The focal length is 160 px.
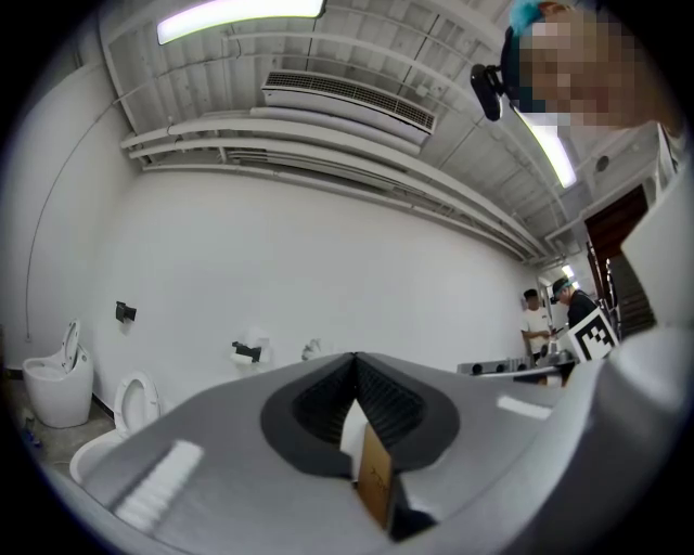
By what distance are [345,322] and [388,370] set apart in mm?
1024

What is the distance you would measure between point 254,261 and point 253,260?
0.01 metres

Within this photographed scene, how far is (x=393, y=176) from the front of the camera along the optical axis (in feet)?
3.99

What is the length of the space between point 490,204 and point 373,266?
4.682ft

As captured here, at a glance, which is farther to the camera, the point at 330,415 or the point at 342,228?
the point at 342,228

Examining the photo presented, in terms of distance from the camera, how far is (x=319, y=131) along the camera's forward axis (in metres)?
0.93

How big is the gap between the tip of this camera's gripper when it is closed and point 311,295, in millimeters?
1001

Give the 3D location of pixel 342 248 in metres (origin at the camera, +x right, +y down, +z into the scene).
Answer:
(-0.054, -0.213, 1.244)

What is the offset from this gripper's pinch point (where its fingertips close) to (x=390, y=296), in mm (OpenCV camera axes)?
(312, 102, 1114)

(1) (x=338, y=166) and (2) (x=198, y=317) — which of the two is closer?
(2) (x=198, y=317)

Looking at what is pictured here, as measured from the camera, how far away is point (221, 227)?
105.2 centimetres

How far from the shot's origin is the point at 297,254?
1139 millimetres

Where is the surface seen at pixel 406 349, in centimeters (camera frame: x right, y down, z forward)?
(42.2, 54.5, 111.6)

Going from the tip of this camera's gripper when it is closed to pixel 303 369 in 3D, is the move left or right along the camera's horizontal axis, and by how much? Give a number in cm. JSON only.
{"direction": "left", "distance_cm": 3.4}

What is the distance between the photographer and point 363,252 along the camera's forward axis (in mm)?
1285

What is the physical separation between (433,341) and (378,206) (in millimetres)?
1312

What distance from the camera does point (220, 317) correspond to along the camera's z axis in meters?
0.88

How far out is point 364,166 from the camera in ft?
3.82

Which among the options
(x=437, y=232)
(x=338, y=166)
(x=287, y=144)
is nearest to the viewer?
(x=287, y=144)

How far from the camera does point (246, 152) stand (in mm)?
1106

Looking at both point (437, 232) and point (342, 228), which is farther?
point (437, 232)

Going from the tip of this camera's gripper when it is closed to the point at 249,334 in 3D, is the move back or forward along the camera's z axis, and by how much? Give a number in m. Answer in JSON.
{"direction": "forward", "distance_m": 0.728}

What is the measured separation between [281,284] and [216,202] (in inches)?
38.17

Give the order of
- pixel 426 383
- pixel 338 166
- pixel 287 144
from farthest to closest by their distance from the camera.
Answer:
pixel 338 166 > pixel 287 144 > pixel 426 383

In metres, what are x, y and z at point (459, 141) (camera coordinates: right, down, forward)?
(1.058, -1.301, 1.123)

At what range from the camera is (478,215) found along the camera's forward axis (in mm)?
1425

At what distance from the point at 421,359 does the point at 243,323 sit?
1.29 metres
